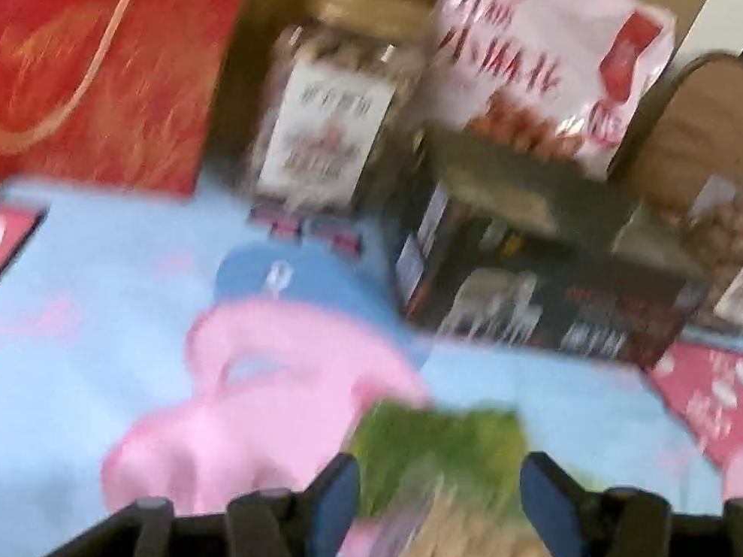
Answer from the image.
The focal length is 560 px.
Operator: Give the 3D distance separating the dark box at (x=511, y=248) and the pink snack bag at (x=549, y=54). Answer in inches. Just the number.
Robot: 7.3
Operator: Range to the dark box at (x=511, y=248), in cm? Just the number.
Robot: 28.7
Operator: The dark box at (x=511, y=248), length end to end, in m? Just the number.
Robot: 0.216
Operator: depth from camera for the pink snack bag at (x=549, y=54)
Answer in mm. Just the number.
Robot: 368
